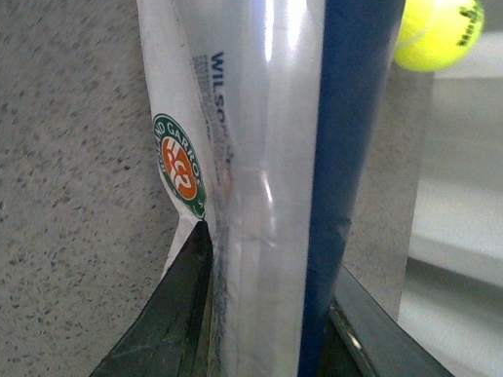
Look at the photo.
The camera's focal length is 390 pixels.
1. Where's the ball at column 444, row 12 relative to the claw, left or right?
right
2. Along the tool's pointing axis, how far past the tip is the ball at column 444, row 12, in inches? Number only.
8.0
